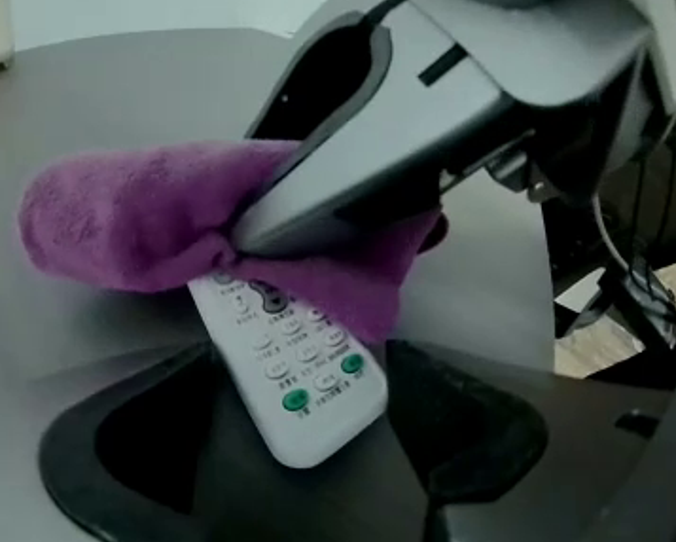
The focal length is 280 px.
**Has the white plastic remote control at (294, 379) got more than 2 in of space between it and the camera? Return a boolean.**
True

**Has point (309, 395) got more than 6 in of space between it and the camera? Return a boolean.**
False

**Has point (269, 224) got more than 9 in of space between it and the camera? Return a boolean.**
False

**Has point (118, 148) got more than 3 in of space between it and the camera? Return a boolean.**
True

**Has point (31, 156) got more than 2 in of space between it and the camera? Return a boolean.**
True

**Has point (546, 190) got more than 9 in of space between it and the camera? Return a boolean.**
False

